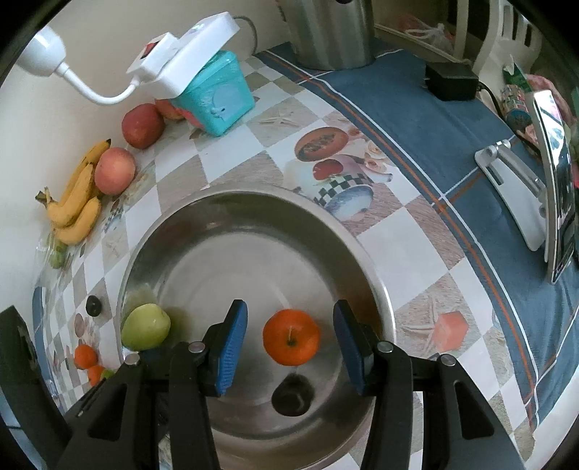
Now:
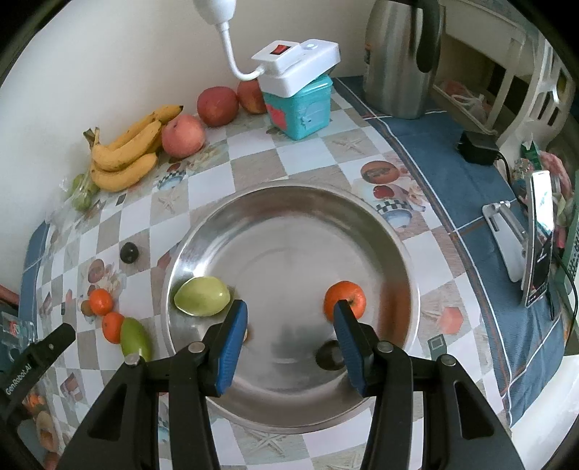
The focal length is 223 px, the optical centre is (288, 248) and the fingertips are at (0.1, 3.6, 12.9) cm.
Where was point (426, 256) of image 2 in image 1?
[404, 245]
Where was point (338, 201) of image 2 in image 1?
[259, 202]
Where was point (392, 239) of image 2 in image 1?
[336, 235]
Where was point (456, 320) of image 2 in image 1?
[458, 330]
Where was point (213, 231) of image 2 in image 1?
[145, 273]
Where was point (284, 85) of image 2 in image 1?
[167, 84]
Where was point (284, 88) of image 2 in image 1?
[169, 87]
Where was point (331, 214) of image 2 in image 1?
[259, 219]
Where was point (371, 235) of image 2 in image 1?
[312, 234]
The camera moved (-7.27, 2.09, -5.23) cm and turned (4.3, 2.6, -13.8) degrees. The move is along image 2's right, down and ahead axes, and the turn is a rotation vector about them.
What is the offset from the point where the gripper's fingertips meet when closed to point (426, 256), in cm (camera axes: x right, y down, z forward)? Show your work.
In image 1: (404, 245)
Lens distortion: too large to triangulate
Depth ≈ 20.4 cm
Right of the camera ≈ 14.7 cm
Down from the camera ≈ 0.8 cm
Offset = (right, down, depth) - fingertips = (14.7, 0.8, 20.4) - (0.1, 3.6, 12.9) = (14.6, -2.8, 7.5) cm
Between the fingers? no
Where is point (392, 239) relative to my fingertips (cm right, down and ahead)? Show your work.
In image 1: (336, 235)
Lens distortion: too large to triangulate
Depth ≈ 18.4 cm
Right of the camera ≈ 9.3 cm
Down from the camera ≈ -0.8 cm
Offset = (right, down, depth) - fingertips = (9.3, -0.8, 18.4) - (0.1, 3.6, 12.9) = (9.2, -4.4, 5.5) cm
Between the fingers? no
